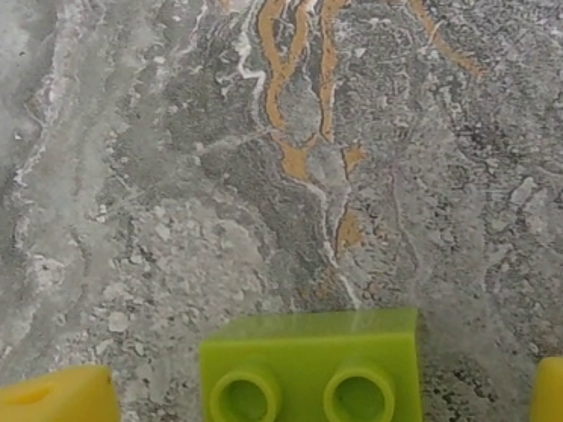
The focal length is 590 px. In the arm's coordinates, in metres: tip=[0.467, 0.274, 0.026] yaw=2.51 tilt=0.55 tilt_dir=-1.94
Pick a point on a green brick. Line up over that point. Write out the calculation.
Green brick: pixel (315, 421)
Spot straight below the gripper: (326, 387)
Error right in the picture: about 0.001 m
Error up in the picture: about -0.001 m
Picture right, in the arm's axes = (cos(yaw), sin(yaw)) = (cos(2.51), sin(2.51)) = (-0.807, 0.590)
Picture up, in the arm's axes = (-sin(yaw), cos(yaw)) = (-0.590, -0.807)
Move = error right * picture right + error up * picture up = 0.001 * (-0.807, 0.590) + (-0.001) * (-0.590, -0.807) = (0.000, 0.001) m
New position = tip + move = (0.467, 0.274) + (0.000, 0.001) = (0.467, 0.275) m
Distance to move = sqrt(0.000^2 + 0.001^2) = 0.001 m
Lined up before the move (within 0.02 m)? 0.001 < 0.02, so yes
